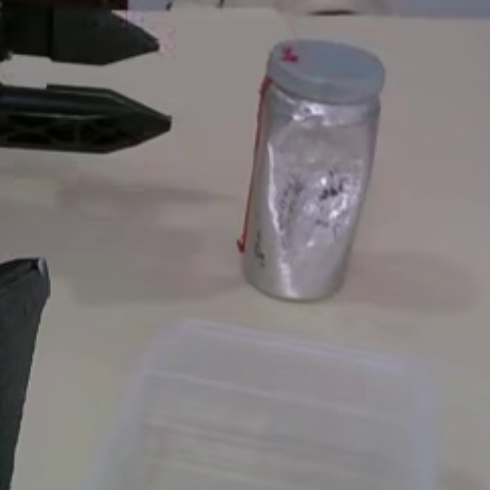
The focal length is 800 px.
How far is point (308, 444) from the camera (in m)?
0.303
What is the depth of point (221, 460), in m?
0.291
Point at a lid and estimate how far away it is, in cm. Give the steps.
Location: (316, 69)
Endpoints: (268, 71), (383, 71)
Apparent size = 383 - 268 = 115 px
Actual size ≈ 5.0 cm
Distance from the camera = focal length * actual size / apparent size = 800 * 5.0 / 115 = 34.8 cm
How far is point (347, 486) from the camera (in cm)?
28.8
